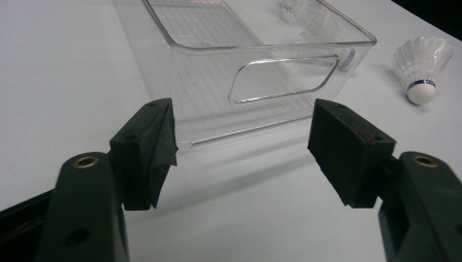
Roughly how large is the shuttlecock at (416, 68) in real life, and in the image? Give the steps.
True size ~ 7.4 cm
Opposite edges: (406, 94), (430, 37)
Apparent size = sqrt((430 - 406)**2 + (94 - 37)**2) = 62 px
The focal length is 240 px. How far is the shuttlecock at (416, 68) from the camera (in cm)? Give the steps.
Distance = focal length * true size / apparent size = 240 * 7.4 / 62 = 28.6 cm
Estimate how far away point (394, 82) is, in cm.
31.5
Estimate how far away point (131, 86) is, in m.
0.196
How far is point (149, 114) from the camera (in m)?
0.089
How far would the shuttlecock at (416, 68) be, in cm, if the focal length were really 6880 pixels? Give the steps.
Distance = focal length * true size / apparent size = 6880 * 7.4 / 62 = 821.2 cm
